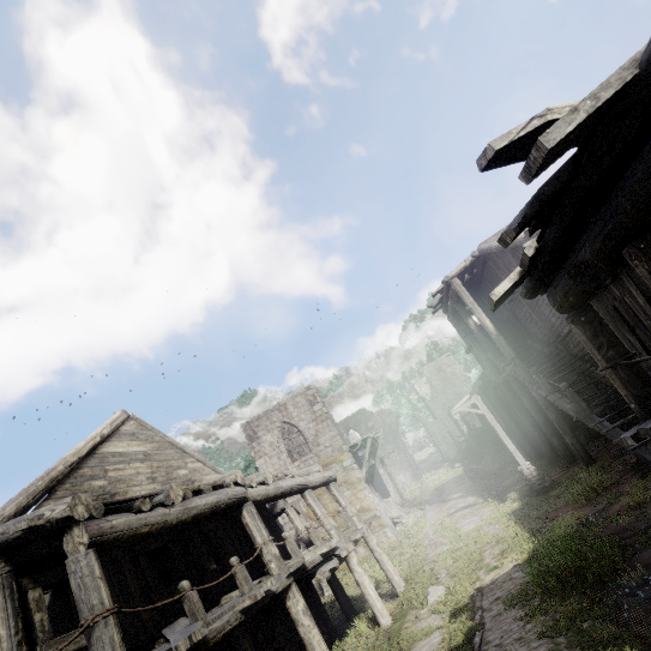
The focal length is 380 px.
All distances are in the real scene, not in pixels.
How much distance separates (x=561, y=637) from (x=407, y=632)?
4.64 m

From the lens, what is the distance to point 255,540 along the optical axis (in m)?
9.25

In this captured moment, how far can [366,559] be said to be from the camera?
22.6 meters

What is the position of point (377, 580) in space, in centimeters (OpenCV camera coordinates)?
(227, 1144, 1688)

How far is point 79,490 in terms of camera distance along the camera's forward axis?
8.96 meters

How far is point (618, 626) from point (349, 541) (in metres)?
8.36

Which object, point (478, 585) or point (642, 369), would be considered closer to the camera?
point (642, 369)

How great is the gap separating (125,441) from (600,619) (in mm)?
11444

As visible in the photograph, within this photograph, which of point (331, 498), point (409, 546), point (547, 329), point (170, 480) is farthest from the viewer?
point (331, 498)

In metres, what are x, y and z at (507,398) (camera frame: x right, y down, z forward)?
(11.31, 4.63, 24.29)

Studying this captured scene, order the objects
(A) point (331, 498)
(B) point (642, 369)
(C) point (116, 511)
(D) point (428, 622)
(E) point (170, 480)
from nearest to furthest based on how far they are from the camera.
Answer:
1. (B) point (642, 369)
2. (C) point (116, 511)
3. (D) point (428, 622)
4. (E) point (170, 480)
5. (A) point (331, 498)

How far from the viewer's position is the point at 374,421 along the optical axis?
49.2 m

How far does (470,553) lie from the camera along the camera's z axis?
12.9 m

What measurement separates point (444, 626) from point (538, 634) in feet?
10.5

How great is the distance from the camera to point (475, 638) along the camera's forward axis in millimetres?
7492

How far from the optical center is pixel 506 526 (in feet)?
43.1

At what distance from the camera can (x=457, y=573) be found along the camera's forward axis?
39.3ft

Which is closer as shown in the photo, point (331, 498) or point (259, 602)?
point (259, 602)

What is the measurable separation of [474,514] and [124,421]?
1647cm

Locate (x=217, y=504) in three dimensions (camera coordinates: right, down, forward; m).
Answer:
(-2.54, 4.20, 8.75)

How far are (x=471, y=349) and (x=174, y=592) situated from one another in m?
21.3

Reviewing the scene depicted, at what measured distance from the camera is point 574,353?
17.3 metres

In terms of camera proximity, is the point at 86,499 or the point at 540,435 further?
the point at 540,435
